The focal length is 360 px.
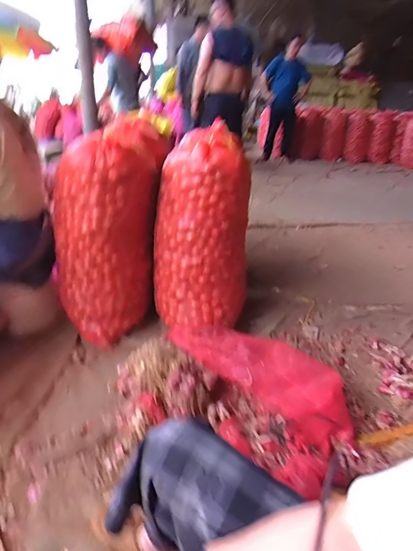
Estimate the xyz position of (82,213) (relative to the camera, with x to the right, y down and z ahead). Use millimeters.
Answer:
(-435, -217, 1279)

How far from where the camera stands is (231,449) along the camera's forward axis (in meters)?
0.491

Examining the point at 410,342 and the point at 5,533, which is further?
the point at 410,342

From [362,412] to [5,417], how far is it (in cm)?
112.8

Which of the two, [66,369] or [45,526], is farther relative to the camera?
[66,369]

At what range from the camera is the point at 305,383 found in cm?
127.1

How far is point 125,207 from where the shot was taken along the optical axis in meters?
1.318

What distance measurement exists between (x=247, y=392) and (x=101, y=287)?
68.6 centimetres

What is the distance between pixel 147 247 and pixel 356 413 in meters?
1.000

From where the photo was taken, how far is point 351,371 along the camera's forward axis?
1.439 m

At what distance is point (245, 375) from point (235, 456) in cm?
75.5

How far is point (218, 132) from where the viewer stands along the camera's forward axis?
5.615 feet

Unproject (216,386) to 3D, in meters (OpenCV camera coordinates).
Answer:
(0.032, 0.368, 1.211)

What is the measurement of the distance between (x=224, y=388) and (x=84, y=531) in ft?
1.846

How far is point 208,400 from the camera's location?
1.172 m

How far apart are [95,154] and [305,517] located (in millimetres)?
1159

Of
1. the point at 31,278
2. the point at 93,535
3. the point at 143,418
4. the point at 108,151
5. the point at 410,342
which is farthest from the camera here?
the point at 410,342

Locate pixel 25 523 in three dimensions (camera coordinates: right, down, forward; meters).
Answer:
(-0.414, 0.569, 0.834)

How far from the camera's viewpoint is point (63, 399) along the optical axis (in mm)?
1186

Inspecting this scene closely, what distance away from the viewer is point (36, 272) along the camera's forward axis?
1.490m

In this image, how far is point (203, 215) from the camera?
1.320 meters

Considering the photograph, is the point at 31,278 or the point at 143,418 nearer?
the point at 143,418

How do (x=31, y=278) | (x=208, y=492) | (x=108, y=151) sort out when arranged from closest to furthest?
(x=208, y=492) → (x=108, y=151) → (x=31, y=278)
